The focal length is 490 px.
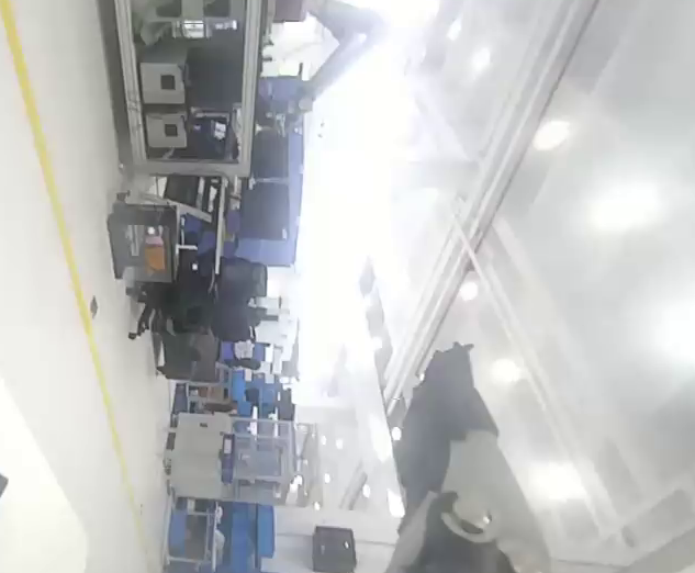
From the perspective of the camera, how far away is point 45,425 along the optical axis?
2072 mm

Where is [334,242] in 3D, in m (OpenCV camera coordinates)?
(-0.215, -0.415, 5.160)

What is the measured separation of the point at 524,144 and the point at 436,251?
3.747ft

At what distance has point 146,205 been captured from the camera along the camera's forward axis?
3.160 m

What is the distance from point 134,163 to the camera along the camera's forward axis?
10.396ft

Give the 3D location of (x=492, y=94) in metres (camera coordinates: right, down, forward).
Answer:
(0.983, -1.454, 4.605)

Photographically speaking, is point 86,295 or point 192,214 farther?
point 192,214

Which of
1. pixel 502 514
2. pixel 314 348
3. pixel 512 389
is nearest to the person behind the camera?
pixel 502 514

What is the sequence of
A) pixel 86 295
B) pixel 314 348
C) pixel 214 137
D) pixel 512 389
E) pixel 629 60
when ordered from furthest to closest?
1. pixel 314 348
2. pixel 512 389
3. pixel 629 60
4. pixel 214 137
5. pixel 86 295

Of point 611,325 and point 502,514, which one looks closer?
point 502,514

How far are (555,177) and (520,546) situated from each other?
4341 millimetres

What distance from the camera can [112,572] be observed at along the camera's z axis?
3.378 metres

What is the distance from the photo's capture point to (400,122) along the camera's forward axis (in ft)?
16.181

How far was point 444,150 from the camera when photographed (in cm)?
494.1

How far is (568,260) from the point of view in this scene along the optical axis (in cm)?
410.8

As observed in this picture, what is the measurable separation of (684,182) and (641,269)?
20.22 inches

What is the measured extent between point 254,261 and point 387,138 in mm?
1776

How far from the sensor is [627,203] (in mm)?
3698

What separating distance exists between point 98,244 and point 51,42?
1190mm

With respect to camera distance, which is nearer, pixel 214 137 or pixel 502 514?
pixel 502 514

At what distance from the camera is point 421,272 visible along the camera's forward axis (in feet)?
17.674

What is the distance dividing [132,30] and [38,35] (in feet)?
2.953

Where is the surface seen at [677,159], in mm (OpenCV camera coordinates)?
(1622, -630, 3431)
